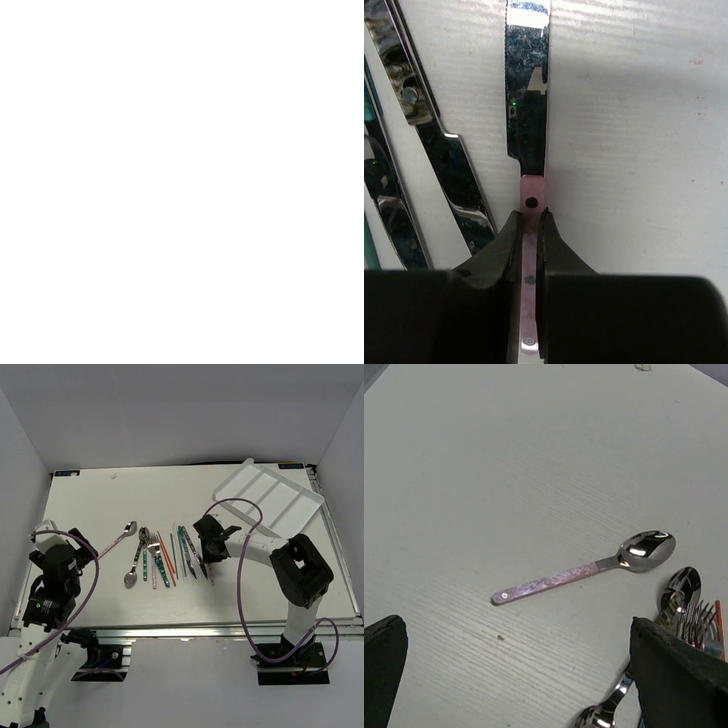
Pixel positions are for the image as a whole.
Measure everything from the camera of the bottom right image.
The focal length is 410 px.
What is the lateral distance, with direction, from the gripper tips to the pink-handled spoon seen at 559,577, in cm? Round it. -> Right by 3 cm
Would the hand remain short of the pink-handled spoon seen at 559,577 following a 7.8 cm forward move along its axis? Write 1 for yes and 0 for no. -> 1
